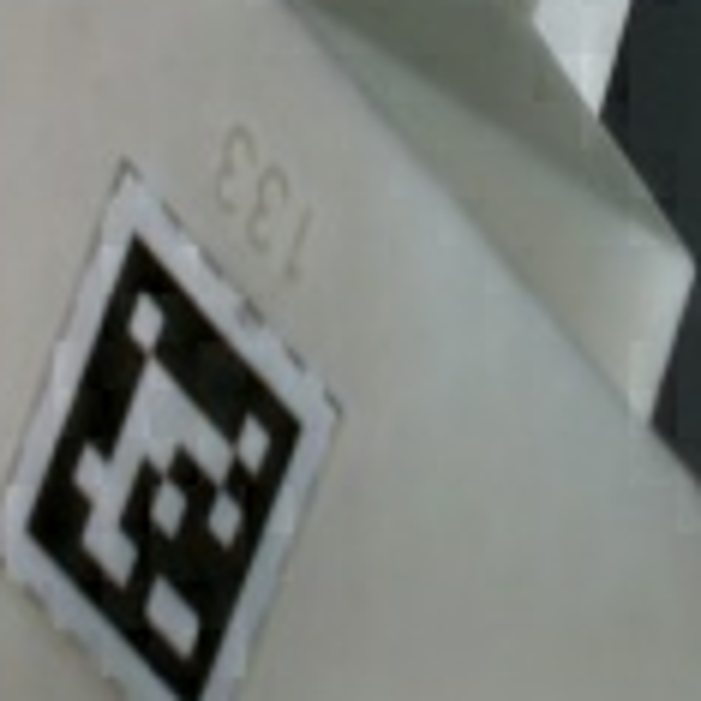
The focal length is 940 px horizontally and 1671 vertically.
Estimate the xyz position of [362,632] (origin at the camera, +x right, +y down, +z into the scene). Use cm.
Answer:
(0.1, 1.6, 9.7)

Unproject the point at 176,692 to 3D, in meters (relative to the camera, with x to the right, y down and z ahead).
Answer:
(-0.018, 0.019, 0.095)

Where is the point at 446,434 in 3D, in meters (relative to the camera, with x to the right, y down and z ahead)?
(0.010, 0.005, 0.095)

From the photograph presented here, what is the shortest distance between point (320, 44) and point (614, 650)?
45mm

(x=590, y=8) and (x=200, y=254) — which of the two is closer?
(x=200, y=254)

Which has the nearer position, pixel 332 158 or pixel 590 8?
pixel 332 158

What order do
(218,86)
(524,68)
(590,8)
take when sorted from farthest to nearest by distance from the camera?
(590,8) > (524,68) > (218,86)

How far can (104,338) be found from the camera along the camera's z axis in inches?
3.64

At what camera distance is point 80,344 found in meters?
0.092

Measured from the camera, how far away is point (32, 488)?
0.093m

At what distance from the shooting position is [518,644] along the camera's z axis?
3.85 inches

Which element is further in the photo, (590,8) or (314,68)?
(590,8)

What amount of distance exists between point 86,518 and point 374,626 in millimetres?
29

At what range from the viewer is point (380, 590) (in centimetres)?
9.7

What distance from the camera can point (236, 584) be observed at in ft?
0.312

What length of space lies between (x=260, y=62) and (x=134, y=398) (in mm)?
22

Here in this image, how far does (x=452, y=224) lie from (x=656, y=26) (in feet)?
0.603

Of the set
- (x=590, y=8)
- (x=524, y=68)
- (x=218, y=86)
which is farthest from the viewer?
(x=590, y=8)

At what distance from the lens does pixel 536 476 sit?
9.6 centimetres

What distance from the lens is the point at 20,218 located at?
0.091 meters

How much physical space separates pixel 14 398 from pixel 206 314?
19 mm

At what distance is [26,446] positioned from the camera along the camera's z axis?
9.2cm
